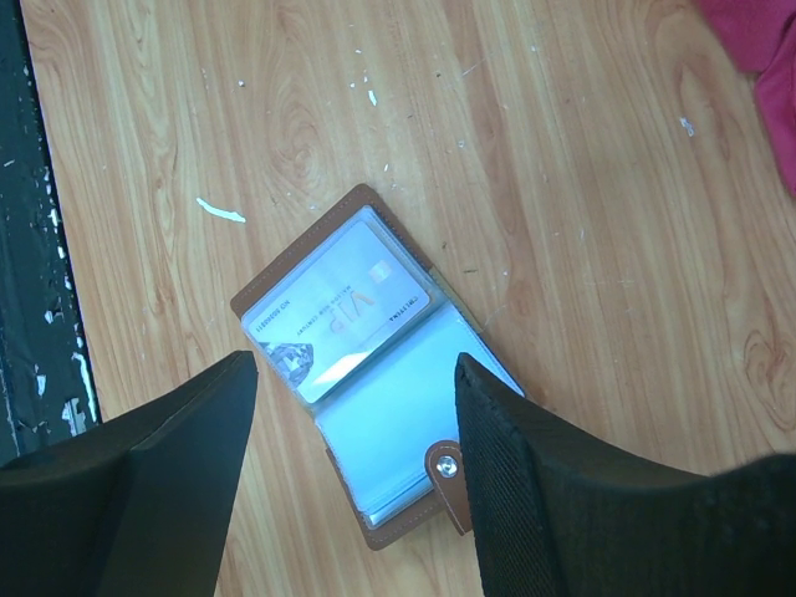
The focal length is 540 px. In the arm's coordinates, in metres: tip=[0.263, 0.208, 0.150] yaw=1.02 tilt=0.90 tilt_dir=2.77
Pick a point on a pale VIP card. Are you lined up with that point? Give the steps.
Pale VIP card: at (355, 297)
Spot straight below the gripper: (413, 338)
Error right in the picture ≈ -0.030 m
Error up in the picture ≈ 0.020 m
Picture right, in the arm's axes = (cos(yaw), sin(yaw)) = (cos(1.02), sin(1.02)) = (0.523, 0.852)
Picture up, in the arm's axes = (-sin(yaw), cos(yaw)) = (-0.852, 0.523)
Move = error right × picture right + error up × picture up = -0.030 × (0.523, 0.852) + 0.020 × (-0.852, 0.523) = (-0.033, -0.015) m
Goal = tip + move = (0.263, 0.208) + (-0.033, -0.015) = (0.230, 0.193) m
Distance to move = √((-0.033)² + (-0.015)²) = 0.036 m
Lined up (within 0.02 m)? 0.036 ≥ 0.02, so no
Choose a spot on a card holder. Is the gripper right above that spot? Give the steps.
Card holder: at (388, 366)
Spot straight below the gripper: (413, 338)
Error right in the picture ≈ -0.013 m
Error up in the picture ≈ -0.014 m
Picture right, in the arm's axes = (cos(yaw), sin(yaw)) = (cos(1.02), sin(1.02)) = (0.523, 0.852)
Picture up, in the arm's axes = (-sin(yaw), cos(yaw)) = (-0.852, 0.523)
Move = error right × picture right + error up × picture up = -0.013 × (0.523, 0.852) + (-0.014) × (-0.852, 0.523) = (0.005, -0.018) m
Goal = tip + move = (0.263, 0.208) + (0.005, -0.018) = (0.268, 0.190) m
Distance to move = √(0.005² + (-0.018)²) = 0.019 m
Lined up (within 0.02 m)? 0.019 < 0.02, so yes
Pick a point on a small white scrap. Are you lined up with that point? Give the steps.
Small white scrap: at (212, 210)
Spot straight below the gripper: (413, 338)
Error right in the picture ≈ -0.120 m
Error up in the picture ≈ 0.071 m
Picture right, in the arm's axes = (cos(yaw), sin(yaw)) = (cos(1.02), sin(1.02)) = (0.523, 0.852)
Picture up, in the arm's axes = (-sin(yaw), cos(yaw)) = (-0.852, 0.523)
Move = error right × picture right + error up × picture up = -0.120 × (0.523, 0.852) + 0.071 × (-0.852, 0.523) = (-0.123, -0.065) m
Goal = tip + move = (0.263, 0.208) + (-0.123, -0.065) = (0.140, 0.143) m
Distance to move = √((-0.123)² + (-0.065)²) = 0.139 m
Lined up (within 0.02 m)? 0.139 ≥ 0.02, so no
